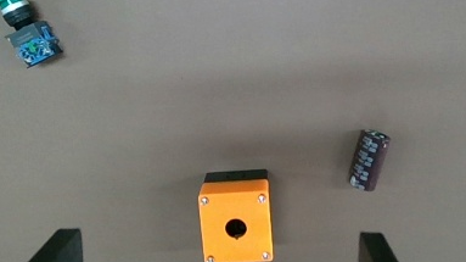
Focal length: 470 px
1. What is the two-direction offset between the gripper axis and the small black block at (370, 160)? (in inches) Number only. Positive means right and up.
[+5.5, -3.0]
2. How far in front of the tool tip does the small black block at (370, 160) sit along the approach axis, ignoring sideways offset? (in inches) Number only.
13.5
